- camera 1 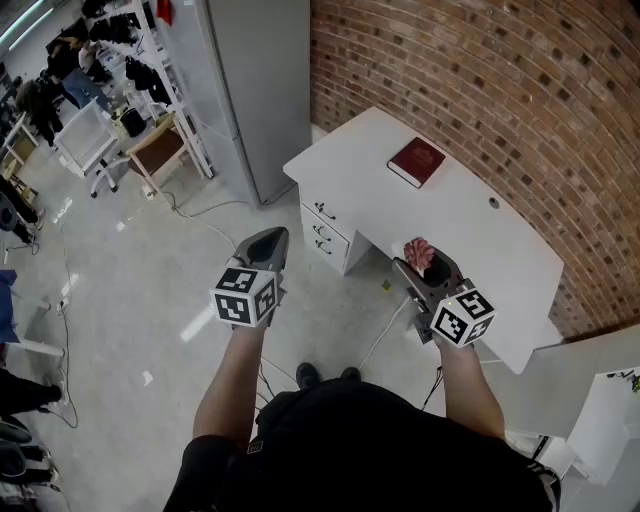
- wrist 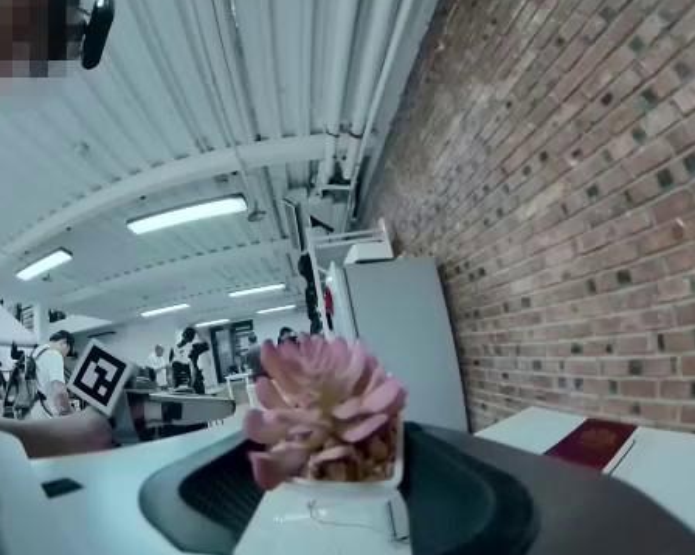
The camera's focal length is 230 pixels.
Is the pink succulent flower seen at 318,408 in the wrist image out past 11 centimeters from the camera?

no

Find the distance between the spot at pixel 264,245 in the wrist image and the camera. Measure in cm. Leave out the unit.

368.2

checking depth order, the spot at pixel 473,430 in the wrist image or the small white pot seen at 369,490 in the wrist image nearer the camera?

small white pot seen at 369,490 in the wrist image

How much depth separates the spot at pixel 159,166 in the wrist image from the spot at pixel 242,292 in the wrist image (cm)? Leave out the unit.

233.6

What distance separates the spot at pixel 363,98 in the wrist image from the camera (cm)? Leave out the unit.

132.6

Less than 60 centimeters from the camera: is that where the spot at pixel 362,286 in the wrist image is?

no

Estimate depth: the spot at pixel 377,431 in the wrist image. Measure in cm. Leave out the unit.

7.5

